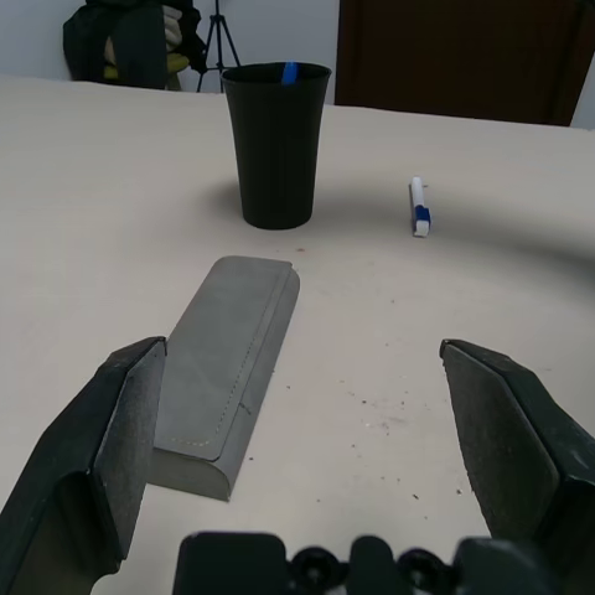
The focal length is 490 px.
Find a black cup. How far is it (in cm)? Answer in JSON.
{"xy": [277, 117], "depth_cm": 33.5}
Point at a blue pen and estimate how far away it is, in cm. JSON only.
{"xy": [290, 68], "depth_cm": 37.9}
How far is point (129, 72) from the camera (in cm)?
150.4
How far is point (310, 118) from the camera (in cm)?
34.7
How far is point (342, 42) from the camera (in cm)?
210.3
